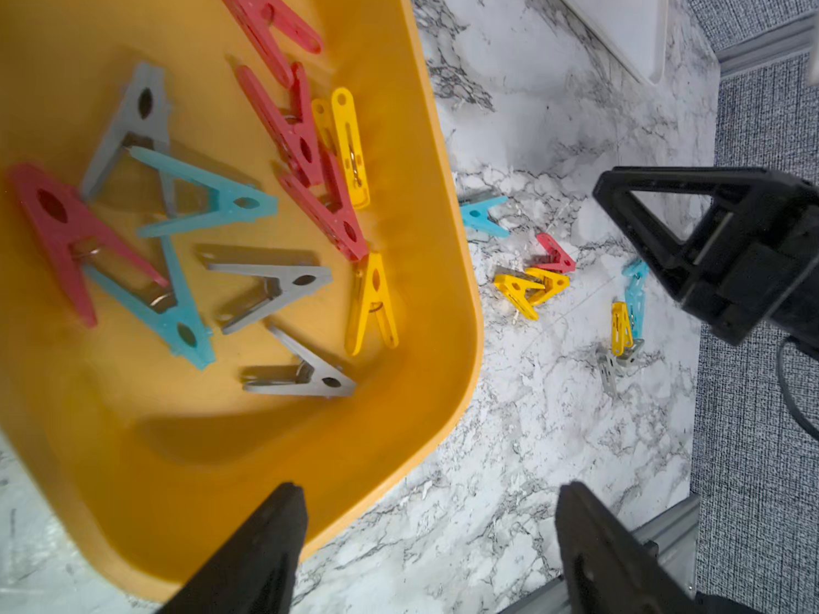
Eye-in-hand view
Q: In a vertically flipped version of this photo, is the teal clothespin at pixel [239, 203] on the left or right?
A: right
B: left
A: B: left
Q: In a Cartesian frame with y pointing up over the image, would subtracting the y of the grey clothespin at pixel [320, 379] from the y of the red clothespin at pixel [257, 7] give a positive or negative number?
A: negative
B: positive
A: B: positive
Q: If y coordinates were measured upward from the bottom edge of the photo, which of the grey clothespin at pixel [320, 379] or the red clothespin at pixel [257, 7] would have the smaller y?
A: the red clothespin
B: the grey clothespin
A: B: the grey clothespin
